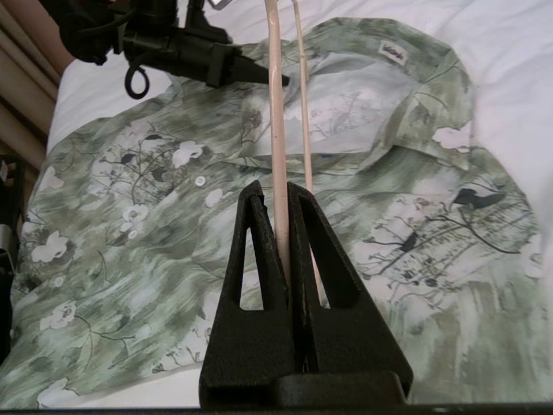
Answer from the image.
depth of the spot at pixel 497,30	41.0 centimeters
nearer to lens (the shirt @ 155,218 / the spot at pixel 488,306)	The spot at pixel 488,306
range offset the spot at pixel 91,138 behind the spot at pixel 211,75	11.2 centimeters
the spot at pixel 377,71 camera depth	43.5 centimeters
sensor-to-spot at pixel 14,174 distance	63.5 centimeters
